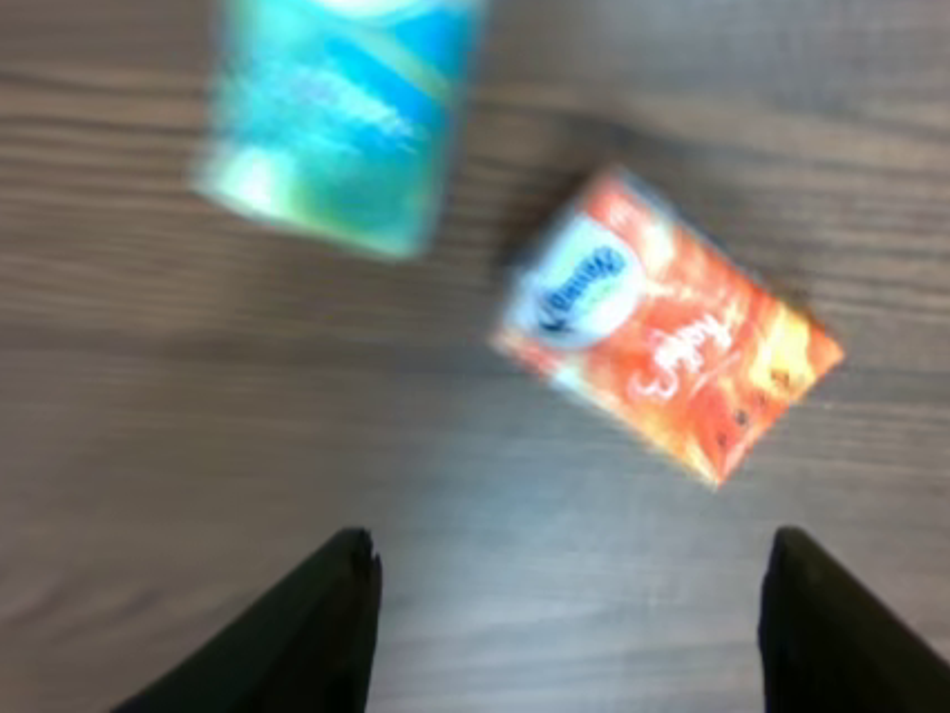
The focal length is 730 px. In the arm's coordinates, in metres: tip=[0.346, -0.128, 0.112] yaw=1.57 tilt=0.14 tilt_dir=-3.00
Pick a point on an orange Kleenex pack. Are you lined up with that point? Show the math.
Orange Kleenex pack: at (651, 329)
Spot straight below the gripper: (545, 340)
Gap right in the picture ≈ 0.025 m
Gap up in the picture ≈ 0.004 m
Picture right, in the arm's axes = (cos(yaw), sin(yaw)) = (cos(1.57), sin(1.57)) = (0.001, 1.000)
Picture up, in the arm's axes = (-sin(yaw), cos(yaw)) = (-1.000, 0.001)
Move = gap right * picture right + gap up * picture up = 0.025 * (0.001, 1.000) + 0.004 * (-1.000, 0.001) = (-0.004, 0.025) m
Target = tip + move = (0.346, -0.128) + (-0.004, 0.025) = (0.342, -0.103) m
Length of the move = sqrt((-0.004)^2 + 0.025^2) = 0.025 m
Lined up (within 0.02 m)? 0.025 >= 0.02, so no
